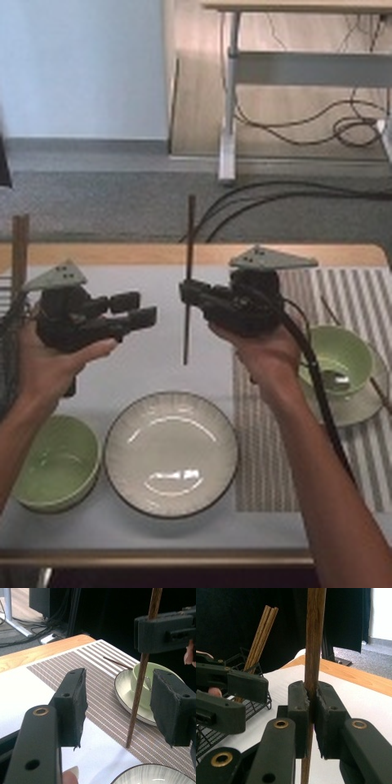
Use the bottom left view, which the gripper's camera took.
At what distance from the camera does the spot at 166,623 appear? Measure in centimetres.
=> 12.0
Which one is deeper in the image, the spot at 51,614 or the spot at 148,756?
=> spot at 51,614
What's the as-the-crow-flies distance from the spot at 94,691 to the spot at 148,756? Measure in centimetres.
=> 17.5
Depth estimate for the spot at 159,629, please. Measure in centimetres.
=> 12.1
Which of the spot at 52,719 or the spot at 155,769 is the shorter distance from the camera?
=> spot at 52,719
